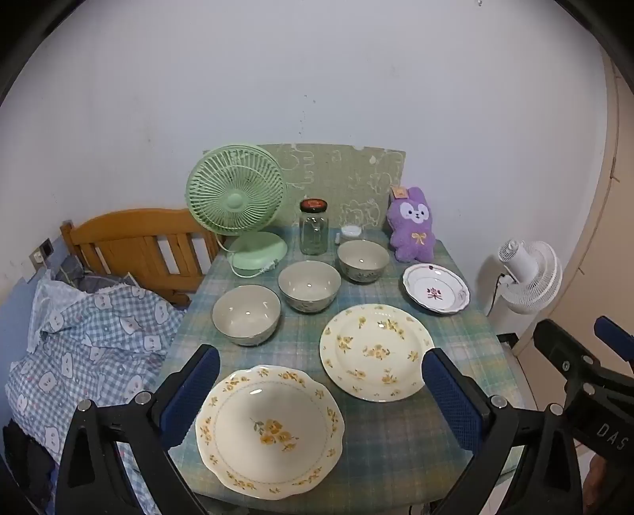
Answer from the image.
Seen from the camera, pixel [361, 214] lies at a depth of 73.7 cm.
Between pixel [184, 454] and pixel [396, 105], the one that lies farther from the camera is pixel [396, 105].
The straight-line distance between pixel [184, 454] and pixel [396, 105] is 88.4 cm.
The z-distance from the camera to pixel [407, 159] is 61.7 cm.
The distance of pixel [276, 71] from pixel [456, 387] is about 71.4 cm.
Measured from the camera, pixel [456, 387] is 7.6 cm away.
Of pixel [276, 71] and pixel [447, 435], the one in front from the camera's view is pixel [447, 435].
